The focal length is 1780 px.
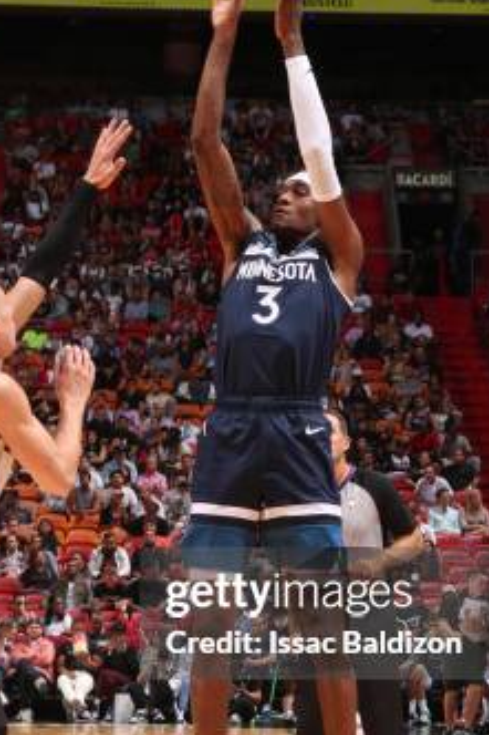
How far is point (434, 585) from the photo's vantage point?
17.9m

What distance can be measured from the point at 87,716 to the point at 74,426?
12.5 m

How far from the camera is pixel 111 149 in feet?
19.3

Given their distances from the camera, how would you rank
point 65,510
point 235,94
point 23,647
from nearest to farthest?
point 23,647 → point 65,510 → point 235,94

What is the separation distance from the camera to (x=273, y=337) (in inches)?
219

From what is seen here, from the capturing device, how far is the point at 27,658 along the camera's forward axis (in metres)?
17.0

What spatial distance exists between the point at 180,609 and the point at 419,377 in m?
8.12

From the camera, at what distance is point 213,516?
5.55 metres

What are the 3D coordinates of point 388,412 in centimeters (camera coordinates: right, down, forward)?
(183, 58, 2265)

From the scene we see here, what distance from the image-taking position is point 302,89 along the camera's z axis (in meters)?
5.75

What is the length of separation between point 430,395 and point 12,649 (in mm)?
8161

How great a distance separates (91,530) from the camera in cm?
1956

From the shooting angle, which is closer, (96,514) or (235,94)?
(96,514)

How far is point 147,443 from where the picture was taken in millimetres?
21194

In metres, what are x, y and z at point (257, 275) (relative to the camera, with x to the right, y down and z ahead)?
(0.04, -0.30, 5.72)

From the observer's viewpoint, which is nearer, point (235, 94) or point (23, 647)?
point (23, 647)

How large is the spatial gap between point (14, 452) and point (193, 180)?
24031 millimetres

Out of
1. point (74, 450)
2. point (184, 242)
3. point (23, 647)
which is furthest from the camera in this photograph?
point (184, 242)

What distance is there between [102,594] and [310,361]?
1239 centimetres

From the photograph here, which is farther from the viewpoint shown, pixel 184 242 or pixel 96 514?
pixel 184 242

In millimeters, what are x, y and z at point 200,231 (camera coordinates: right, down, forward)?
(-680, -2091, 27322)

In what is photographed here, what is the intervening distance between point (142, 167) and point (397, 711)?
2221 cm

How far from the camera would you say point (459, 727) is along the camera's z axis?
15662mm
